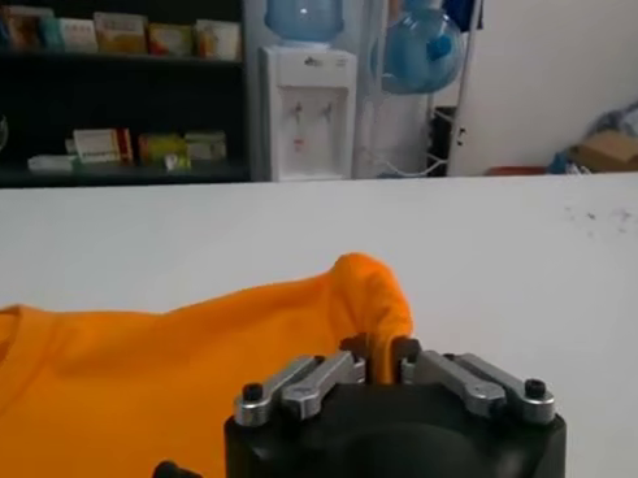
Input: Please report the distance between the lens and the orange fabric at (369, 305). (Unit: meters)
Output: 0.25 meters.
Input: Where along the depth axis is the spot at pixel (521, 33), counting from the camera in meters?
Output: 1.80 meters.
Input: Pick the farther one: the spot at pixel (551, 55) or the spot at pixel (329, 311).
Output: The spot at pixel (551, 55).
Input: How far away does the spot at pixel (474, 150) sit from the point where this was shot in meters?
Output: 2.02 meters.
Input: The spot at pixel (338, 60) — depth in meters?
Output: 1.37 meters.
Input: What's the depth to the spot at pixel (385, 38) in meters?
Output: 1.45 meters.
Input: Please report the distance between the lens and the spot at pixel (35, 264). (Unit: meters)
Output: 0.39 meters.
